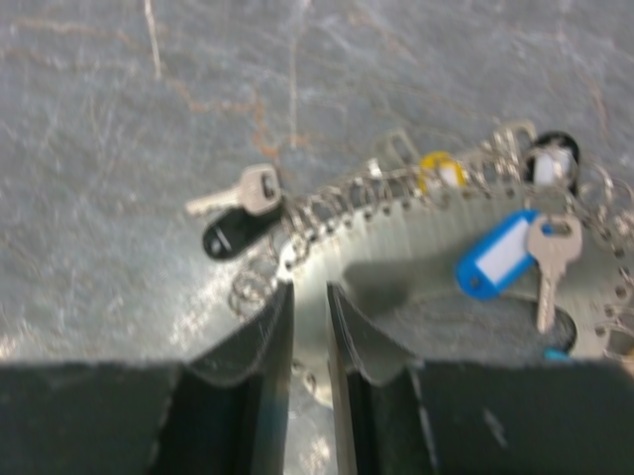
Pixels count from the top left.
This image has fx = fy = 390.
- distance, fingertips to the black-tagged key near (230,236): 71 mm.
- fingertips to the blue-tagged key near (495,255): 88 mm.
